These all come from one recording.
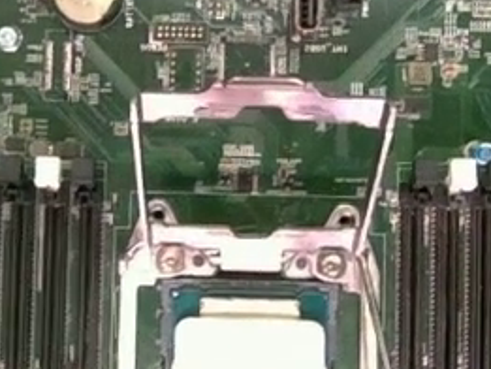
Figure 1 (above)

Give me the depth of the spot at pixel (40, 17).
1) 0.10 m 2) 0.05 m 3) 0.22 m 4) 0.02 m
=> 3) 0.22 m
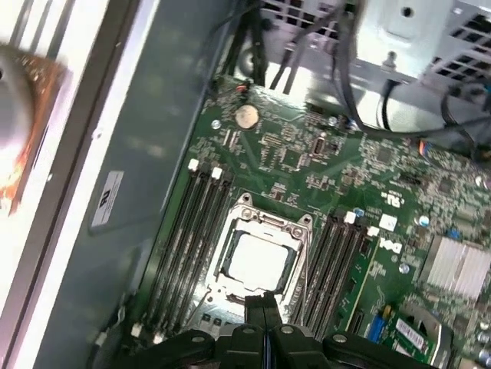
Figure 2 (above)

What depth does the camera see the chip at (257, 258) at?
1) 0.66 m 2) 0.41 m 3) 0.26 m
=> 3) 0.26 m
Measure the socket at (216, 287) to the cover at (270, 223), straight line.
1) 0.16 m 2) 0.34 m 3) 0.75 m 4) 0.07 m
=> 4) 0.07 m
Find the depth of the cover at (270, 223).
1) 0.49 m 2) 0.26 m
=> 2) 0.26 m
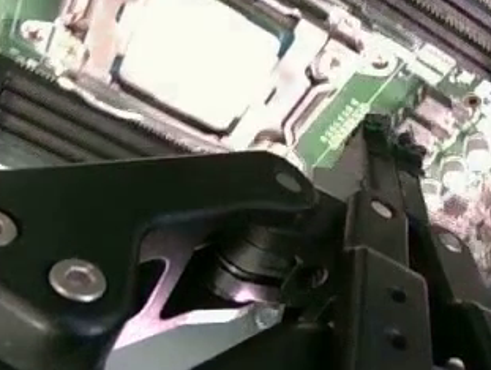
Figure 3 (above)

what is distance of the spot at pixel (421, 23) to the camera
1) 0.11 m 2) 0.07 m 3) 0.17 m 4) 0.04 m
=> 3) 0.17 m
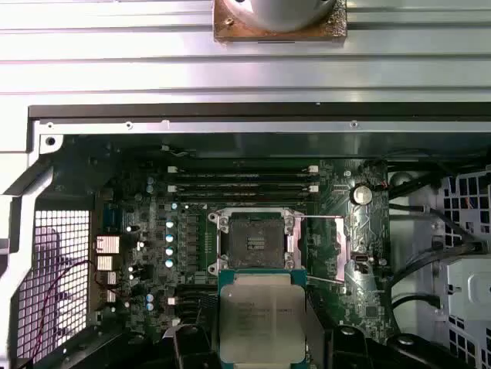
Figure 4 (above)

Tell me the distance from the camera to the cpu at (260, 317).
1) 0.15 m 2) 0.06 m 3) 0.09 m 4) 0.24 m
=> 1) 0.15 m
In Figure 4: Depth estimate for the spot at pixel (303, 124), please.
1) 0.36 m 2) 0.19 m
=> 2) 0.19 m
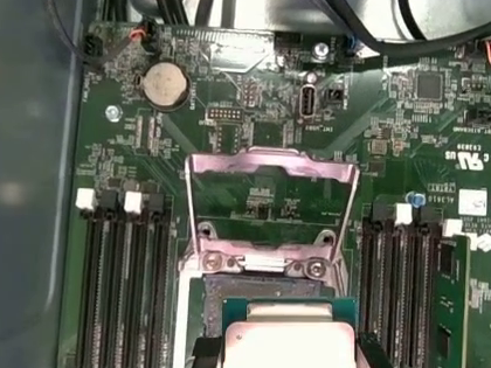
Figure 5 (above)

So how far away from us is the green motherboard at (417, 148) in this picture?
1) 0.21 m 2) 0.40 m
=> 1) 0.21 m
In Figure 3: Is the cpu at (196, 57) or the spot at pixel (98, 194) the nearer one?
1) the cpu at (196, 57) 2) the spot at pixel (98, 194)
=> 2) the spot at pixel (98, 194)
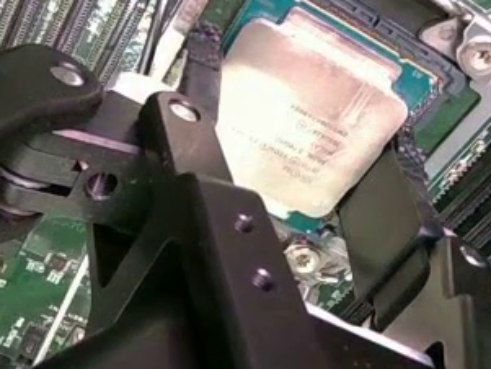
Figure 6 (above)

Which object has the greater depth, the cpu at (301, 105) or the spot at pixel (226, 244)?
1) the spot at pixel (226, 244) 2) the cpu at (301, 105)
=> 2) the cpu at (301, 105)
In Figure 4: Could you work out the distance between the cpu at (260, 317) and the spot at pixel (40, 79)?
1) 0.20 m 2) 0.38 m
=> 2) 0.38 m
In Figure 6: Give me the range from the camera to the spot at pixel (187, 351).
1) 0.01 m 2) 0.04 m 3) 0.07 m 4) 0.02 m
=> 3) 0.07 m
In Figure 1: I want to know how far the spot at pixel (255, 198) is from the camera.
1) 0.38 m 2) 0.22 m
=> 2) 0.22 m
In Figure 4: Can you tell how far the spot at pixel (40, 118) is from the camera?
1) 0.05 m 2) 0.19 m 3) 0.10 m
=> 2) 0.19 m
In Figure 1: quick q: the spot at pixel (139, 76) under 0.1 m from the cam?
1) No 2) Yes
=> 1) No
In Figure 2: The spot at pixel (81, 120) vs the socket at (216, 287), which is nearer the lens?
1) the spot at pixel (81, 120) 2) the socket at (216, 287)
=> 1) the spot at pixel (81, 120)
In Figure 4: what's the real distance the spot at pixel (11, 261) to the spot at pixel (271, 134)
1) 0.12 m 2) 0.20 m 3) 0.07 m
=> 2) 0.20 m
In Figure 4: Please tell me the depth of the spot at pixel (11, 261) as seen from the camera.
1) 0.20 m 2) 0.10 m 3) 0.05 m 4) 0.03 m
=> 1) 0.20 m
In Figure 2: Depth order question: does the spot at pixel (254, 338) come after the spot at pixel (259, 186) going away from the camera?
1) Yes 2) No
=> 2) No
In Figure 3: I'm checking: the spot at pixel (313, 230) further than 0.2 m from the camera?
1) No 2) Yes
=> 1) No
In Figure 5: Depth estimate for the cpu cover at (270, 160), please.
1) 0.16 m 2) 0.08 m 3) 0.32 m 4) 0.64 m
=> 1) 0.16 m
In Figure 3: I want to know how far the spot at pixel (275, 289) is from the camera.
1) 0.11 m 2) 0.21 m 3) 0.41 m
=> 1) 0.11 m
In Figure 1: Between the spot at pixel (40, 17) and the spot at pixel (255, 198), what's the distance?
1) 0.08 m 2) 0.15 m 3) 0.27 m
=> 1) 0.08 m
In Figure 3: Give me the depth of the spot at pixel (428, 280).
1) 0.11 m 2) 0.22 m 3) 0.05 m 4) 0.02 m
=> 1) 0.11 m
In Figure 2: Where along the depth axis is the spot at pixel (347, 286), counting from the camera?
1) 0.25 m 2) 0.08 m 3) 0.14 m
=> 1) 0.25 m
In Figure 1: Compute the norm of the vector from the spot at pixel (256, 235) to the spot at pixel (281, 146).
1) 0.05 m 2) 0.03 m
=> 2) 0.03 m
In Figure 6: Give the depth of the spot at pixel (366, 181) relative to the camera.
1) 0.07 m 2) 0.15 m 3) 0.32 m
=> 2) 0.15 m
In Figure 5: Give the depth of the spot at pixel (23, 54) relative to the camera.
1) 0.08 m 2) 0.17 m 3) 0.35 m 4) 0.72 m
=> 2) 0.17 m
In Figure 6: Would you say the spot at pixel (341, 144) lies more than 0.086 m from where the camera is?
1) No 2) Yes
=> 2) Yes
